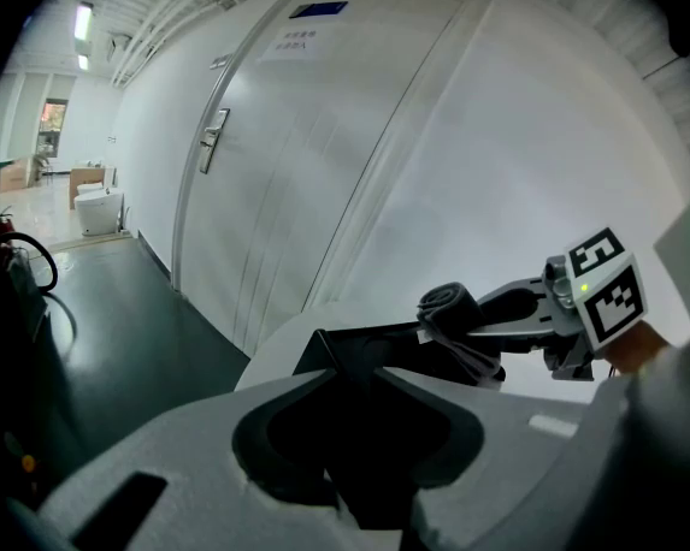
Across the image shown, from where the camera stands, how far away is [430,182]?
17.85 inches

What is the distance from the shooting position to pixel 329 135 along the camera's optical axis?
20.30 inches

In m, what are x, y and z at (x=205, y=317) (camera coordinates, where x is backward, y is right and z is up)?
(-1.006, -0.909, -0.262)

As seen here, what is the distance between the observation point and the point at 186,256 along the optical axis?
3.102ft

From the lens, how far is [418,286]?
1.716 feet

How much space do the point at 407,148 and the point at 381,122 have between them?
0.405 feet

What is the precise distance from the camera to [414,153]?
449 millimetres

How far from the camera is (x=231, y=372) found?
906mm

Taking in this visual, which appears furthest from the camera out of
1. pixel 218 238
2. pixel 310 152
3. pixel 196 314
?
pixel 196 314

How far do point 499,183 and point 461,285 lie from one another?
18.37 inches

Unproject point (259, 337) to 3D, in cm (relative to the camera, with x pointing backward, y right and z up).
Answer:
(-83.4, -42.8, -30.6)

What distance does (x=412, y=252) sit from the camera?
0.510 m

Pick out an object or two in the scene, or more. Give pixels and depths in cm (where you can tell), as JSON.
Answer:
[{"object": "cloth", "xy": [450, 307], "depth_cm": 17.1}, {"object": "box", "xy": [365, 353]}]

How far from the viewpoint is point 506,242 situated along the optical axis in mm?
409

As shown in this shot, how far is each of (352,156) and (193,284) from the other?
1169 millimetres

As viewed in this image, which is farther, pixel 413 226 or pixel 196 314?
pixel 196 314

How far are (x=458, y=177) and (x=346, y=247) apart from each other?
39.5 cm

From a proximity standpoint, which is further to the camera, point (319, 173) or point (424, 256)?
point (319, 173)
